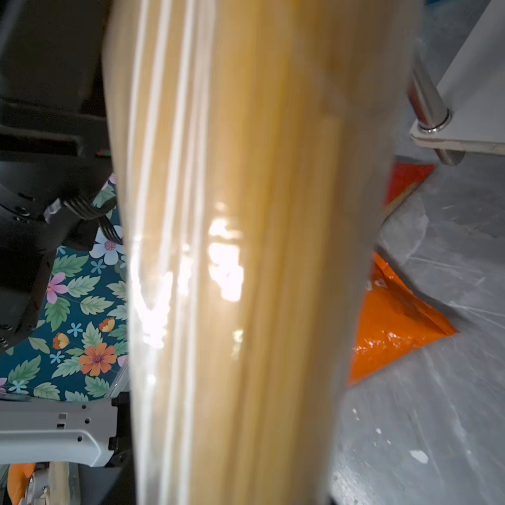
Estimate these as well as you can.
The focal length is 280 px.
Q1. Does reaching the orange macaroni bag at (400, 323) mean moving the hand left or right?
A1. That's right.

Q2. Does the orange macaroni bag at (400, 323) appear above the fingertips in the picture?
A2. Yes.

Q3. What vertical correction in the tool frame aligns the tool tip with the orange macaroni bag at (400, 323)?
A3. You'd move 4.0 inches down.

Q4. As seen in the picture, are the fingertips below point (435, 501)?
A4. No.

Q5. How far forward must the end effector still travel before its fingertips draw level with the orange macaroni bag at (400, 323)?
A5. About 6.0 inches.

